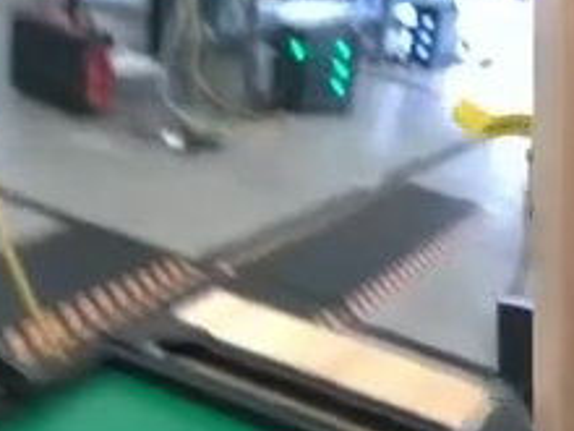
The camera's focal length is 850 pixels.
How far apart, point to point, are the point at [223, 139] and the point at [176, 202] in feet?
Roughly 3.1 feet in a straight line.
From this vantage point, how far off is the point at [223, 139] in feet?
That's 14.5 feet.
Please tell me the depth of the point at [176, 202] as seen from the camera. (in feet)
Roughly 11.6 feet.
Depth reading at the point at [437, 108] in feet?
About 17.5 feet from the camera.
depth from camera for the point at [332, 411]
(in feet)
Roughly 2.3 feet from the viewpoint.
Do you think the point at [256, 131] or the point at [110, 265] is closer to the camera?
the point at [110, 265]
